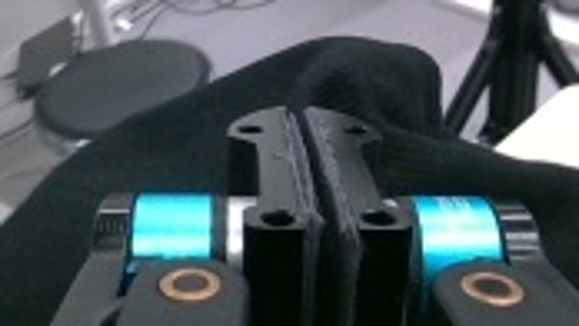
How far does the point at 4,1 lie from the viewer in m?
1.754

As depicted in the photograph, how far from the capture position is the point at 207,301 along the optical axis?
69mm

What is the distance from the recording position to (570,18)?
204.1 centimetres

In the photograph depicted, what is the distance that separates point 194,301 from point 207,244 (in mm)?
18

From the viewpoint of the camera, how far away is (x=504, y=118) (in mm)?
1657

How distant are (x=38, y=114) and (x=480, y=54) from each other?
91.5cm

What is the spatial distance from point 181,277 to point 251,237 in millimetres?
12

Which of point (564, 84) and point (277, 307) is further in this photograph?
point (564, 84)

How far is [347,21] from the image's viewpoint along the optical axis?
2.267 meters

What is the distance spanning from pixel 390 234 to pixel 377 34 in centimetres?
215.1

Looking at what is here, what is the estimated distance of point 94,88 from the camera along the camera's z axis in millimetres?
1216

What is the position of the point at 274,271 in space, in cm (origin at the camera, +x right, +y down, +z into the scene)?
(-0.2, 1.2, 8.2)

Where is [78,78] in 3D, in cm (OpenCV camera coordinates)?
(-37.3, -14.9, 124.1)

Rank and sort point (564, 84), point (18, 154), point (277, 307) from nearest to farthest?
point (277, 307) < point (564, 84) < point (18, 154)

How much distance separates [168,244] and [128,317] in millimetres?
20

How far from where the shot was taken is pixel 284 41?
221.5 centimetres

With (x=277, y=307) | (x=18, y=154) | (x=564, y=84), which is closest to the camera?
(x=277, y=307)

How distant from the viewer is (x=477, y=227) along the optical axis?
87mm

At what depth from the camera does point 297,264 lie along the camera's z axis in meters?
0.082

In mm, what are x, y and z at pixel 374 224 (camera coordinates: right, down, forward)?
(10, 7, 85)

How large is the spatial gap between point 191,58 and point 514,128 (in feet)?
2.614

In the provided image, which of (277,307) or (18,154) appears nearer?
(277,307)
